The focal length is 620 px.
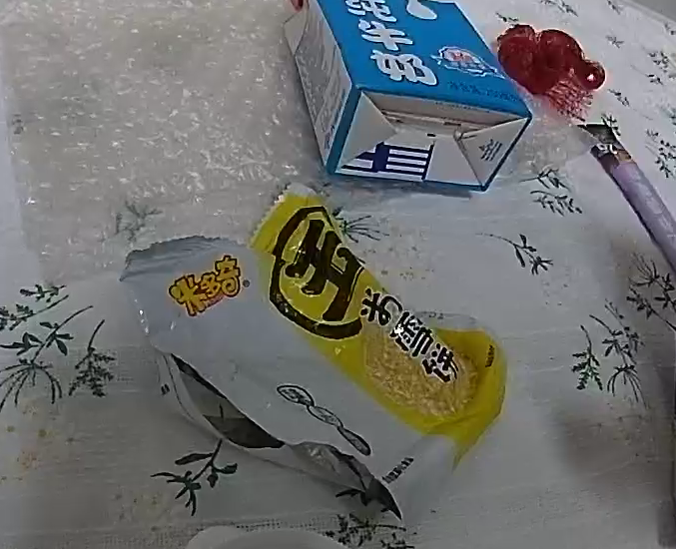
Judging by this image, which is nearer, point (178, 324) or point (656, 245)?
point (178, 324)

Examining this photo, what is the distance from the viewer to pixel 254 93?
0.807 ft

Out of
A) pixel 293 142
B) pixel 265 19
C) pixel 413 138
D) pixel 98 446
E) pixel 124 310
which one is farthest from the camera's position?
pixel 265 19

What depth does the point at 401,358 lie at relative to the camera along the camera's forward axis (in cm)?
16.9

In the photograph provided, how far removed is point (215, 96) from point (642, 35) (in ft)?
1.295

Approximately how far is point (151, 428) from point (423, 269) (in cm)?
10.6

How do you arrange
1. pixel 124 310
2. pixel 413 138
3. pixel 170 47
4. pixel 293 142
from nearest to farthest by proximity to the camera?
pixel 124 310 < pixel 413 138 < pixel 293 142 < pixel 170 47

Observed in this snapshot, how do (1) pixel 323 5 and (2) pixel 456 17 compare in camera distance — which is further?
(2) pixel 456 17

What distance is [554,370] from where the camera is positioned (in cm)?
19.8

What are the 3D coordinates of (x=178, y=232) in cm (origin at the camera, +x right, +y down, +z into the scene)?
(-5.0, -1.4, 19.3)

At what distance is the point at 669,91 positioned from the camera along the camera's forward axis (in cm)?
39.0

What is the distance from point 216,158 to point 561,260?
134 mm

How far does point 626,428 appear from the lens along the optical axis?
0.192m

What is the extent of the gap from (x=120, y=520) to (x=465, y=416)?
93 millimetres

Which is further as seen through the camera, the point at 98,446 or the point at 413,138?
the point at 413,138

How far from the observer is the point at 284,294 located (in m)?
0.180

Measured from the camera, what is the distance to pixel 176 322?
0.503ft

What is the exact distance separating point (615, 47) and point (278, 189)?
332 millimetres

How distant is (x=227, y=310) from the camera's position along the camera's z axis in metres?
0.165

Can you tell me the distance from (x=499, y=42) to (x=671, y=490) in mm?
231

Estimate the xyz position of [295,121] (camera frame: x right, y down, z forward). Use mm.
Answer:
(-15, -61, 240)

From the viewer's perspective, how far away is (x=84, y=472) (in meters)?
0.139

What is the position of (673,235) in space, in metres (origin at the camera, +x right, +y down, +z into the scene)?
(0.165, -0.029, 0.272)
